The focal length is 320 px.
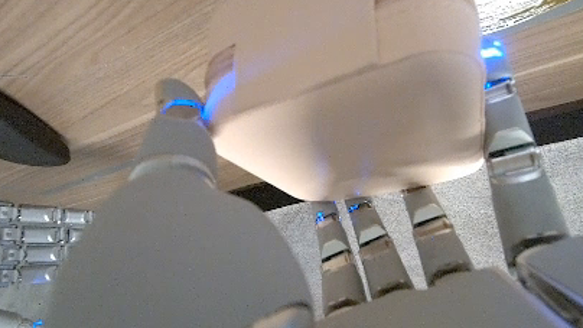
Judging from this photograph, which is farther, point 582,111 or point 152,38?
point 582,111

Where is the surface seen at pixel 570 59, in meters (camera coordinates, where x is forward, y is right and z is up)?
(0.347, 0.305, 0.103)

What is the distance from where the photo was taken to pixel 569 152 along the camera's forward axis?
40.2cm

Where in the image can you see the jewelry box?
(347, 72)

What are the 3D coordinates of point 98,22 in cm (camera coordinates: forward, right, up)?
(26.3, -14.1, 9.4)

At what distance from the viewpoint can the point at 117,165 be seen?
0.538 meters

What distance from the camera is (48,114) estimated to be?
38.1 cm

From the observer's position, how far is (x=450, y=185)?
46.6cm

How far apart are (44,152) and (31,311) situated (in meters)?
0.623

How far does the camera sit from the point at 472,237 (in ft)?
1.425

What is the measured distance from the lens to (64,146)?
1.354 feet

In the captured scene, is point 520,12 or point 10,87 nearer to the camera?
point 520,12

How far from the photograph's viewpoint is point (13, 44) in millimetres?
279

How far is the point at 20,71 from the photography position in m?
0.309

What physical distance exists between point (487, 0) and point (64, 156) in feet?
1.540

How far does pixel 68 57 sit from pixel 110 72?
0.103 feet

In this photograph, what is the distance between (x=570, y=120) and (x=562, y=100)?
0.092 feet

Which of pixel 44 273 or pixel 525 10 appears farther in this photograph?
pixel 44 273
